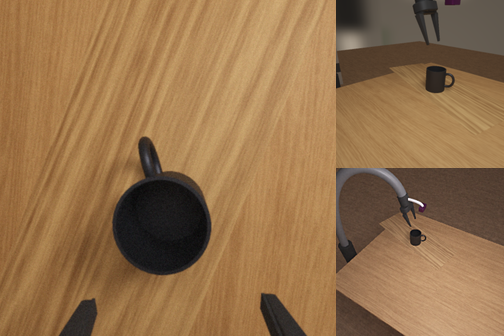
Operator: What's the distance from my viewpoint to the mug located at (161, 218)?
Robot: 30.2 cm
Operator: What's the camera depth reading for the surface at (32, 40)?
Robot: 31.2 cm
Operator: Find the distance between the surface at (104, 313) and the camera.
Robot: 31.5 cm
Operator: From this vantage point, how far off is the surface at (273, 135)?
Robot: 29.3 cm
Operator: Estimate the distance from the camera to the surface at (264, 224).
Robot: 29.7 cm
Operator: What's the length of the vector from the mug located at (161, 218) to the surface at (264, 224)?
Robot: 11.1 cm
